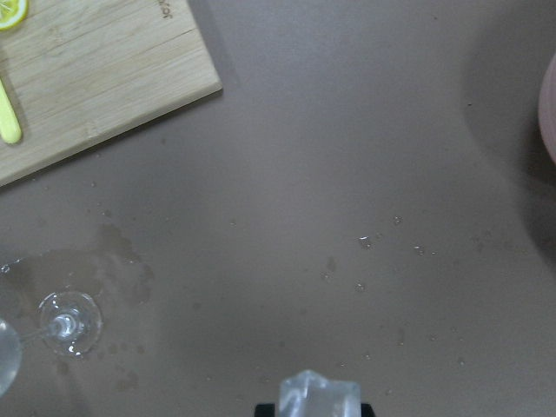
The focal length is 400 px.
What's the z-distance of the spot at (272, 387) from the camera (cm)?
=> 40 cm
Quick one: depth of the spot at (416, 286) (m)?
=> 0.39 m
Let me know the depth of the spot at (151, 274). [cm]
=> 41 cm
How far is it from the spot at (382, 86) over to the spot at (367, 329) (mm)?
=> 242 mm
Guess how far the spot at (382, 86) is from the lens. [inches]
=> 16 in
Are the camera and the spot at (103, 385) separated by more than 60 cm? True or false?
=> false
